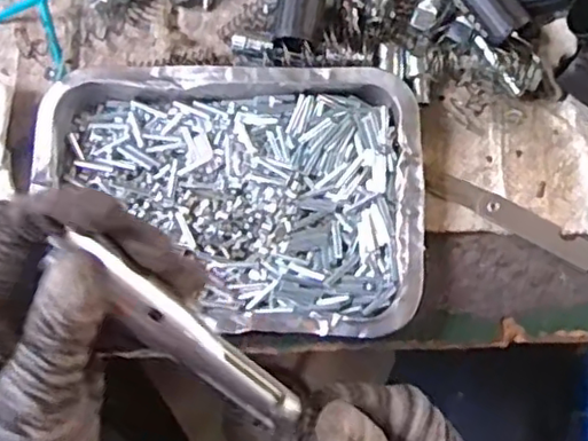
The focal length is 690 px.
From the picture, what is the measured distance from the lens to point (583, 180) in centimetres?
47.9

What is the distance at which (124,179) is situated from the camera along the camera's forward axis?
0.49 meters

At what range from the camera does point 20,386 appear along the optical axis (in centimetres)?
25.1

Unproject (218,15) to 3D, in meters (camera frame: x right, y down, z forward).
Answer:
(-0.058, -0.158, 0.531)

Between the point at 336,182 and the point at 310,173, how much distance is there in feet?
0.06

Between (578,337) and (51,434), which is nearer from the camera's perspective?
(51,434)

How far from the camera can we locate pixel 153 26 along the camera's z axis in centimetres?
52.9

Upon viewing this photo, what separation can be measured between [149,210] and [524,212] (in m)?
0.26

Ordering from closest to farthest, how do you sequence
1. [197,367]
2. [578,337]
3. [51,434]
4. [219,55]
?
[51,434], [197,367], [578,337], [219,55]

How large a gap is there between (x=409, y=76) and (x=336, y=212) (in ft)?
0.38

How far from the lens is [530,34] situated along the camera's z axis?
19.78 inches

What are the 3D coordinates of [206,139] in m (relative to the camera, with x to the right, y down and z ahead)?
(-0.061, -0.058, 0.490)

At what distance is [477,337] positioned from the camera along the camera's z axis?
46.5 centimetres

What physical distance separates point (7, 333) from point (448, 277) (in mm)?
297

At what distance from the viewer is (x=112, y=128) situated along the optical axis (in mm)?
497

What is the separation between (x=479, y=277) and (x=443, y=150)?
0.10 metres

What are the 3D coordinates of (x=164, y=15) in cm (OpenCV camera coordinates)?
(-9.9, -15.7, 52.9)

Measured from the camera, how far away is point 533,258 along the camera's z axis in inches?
18.41

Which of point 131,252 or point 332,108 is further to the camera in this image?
point 332,108

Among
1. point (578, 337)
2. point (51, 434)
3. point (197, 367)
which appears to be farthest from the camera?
point (578, 337)

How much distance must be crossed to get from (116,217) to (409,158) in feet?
0.82

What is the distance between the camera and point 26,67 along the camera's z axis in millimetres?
530
